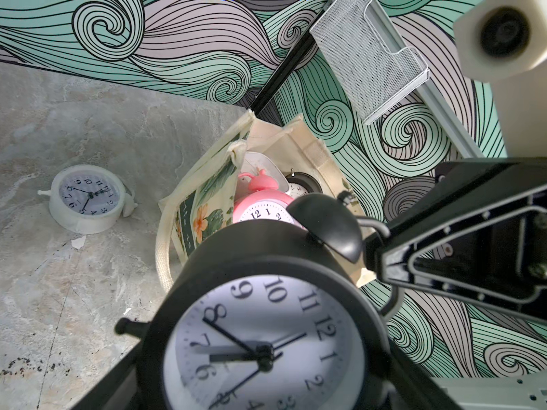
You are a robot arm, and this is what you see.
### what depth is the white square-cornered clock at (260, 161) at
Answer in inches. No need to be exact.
It's 14 in away.

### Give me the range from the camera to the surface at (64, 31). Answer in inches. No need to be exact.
15 in or so.

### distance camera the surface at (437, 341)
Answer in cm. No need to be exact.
The camera is 64 cm from the surface at (437, 341).

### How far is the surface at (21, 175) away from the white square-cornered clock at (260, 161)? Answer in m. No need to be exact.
roughly 0.33 m

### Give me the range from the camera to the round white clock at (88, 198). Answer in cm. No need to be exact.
Around 31 cm.

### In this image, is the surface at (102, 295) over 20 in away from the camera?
No

